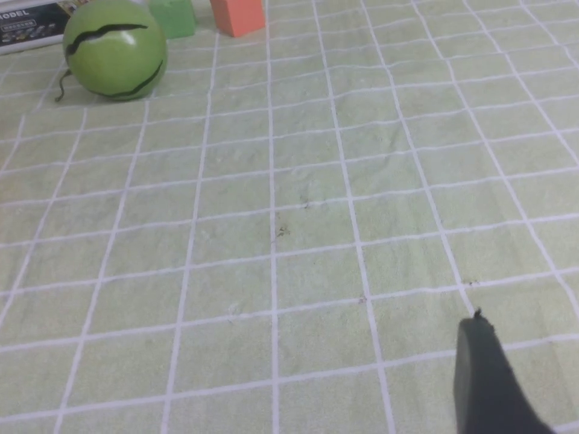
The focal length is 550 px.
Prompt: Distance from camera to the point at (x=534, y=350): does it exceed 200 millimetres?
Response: Yes

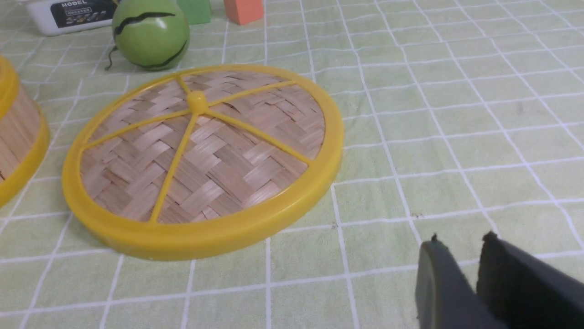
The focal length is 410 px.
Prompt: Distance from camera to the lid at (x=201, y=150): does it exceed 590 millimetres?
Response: No

